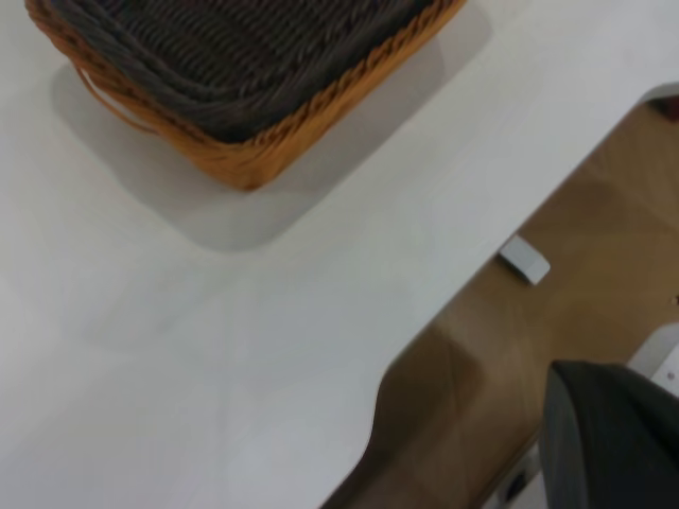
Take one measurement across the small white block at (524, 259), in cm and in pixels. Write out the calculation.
Actual span ≈ 7.2 cm
Edges: (515, 270), (535, 248)
Span in pixels = √((535 - 515)² + (270 - 248)²) = 30 px
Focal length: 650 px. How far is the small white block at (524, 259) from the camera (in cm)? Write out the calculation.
Depth = focal length × actual span / span in pixels = 650 × 7.2 / 30 = 156.0 cm
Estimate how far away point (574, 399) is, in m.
0.107
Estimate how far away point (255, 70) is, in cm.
47.9
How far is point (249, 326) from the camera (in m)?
0.445
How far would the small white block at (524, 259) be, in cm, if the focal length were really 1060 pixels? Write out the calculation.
Depth = focal length × actual span / span in pixels = 1060 × 7.2 / 30 = 254.4 cm
